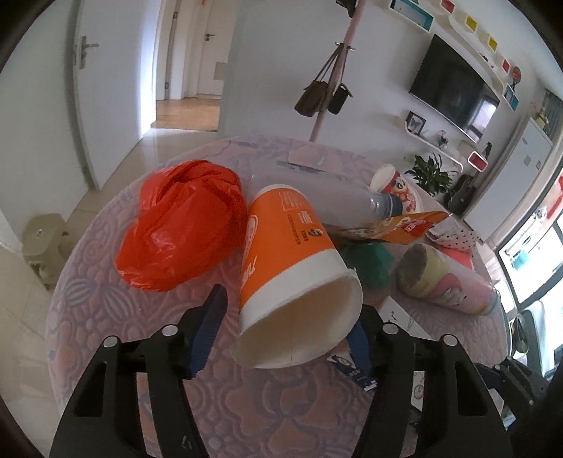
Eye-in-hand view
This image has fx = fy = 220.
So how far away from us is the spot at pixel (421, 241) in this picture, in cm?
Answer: 24.6 cm
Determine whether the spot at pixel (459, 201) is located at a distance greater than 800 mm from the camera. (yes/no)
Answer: yes
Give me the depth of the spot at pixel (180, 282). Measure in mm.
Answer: 117 mm
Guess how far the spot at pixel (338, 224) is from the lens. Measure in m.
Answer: 0.191 m
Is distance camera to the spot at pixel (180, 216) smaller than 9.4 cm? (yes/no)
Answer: no
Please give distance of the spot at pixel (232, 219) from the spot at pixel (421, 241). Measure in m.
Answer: 0.240 m
